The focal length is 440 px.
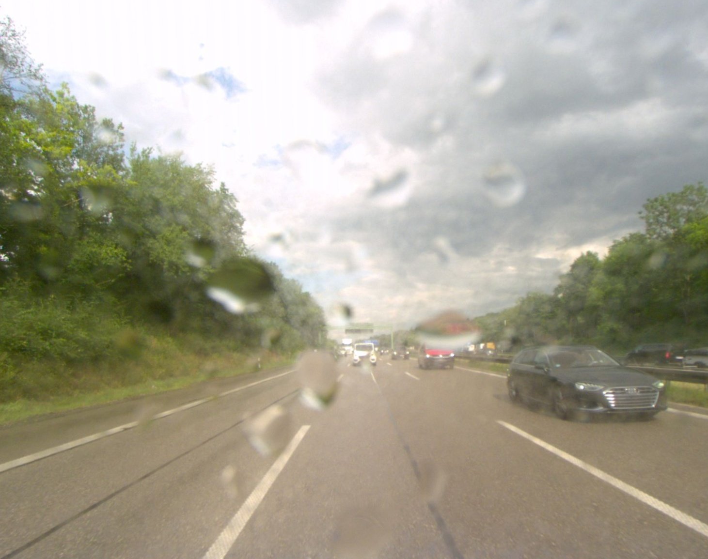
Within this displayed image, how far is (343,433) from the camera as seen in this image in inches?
321

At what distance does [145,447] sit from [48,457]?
1514 millimetres

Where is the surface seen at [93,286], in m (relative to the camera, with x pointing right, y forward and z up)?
(-13.51, 23.26, -0.48)

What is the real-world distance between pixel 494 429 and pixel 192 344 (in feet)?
106

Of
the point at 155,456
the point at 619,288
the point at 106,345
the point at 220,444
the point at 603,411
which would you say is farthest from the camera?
the point at 619,288

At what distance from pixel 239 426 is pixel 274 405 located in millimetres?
3472

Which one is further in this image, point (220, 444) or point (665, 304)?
point (665, 304)

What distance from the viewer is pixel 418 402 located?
40.6ft

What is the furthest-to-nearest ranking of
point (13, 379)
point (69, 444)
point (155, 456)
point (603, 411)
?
point (13, 379) → point (603, 411) → point (69, 444) → point (155, 456)

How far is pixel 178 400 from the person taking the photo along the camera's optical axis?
586 inches

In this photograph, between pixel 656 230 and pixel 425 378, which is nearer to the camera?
pixel 425 378

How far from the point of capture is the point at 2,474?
601 centimetres

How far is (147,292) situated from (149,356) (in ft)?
29.1

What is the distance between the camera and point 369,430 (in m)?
8.45

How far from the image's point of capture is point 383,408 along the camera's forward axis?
1160 cm

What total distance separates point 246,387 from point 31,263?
1473cm

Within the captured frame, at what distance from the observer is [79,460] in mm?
6727

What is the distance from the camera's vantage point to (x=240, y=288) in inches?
1730

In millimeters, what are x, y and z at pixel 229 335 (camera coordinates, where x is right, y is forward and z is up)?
(-13057, 46092, -6076)

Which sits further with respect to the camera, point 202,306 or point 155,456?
point 202,306

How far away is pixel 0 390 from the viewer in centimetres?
1344

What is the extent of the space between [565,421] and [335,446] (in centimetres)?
496

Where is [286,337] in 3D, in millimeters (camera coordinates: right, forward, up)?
(-10736, 68653, -9277)
